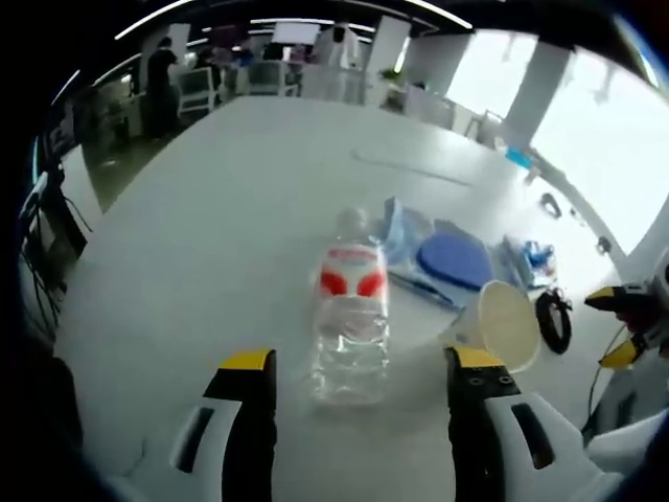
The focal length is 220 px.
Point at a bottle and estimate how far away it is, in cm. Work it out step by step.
Pixel: (342, 381)
Opposite edges: (315, 305), (387, 308)
Size in the image = √((387 - 315)² + (308 - 305)²) = 72 px
Actual size ≈ 4.7 cm
Depth = focal length · actual size / size in the image = 220 · 4.7 / 72 = 14.4 cm
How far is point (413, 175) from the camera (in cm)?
40.6
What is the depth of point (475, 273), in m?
0.247
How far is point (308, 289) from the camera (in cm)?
19.7
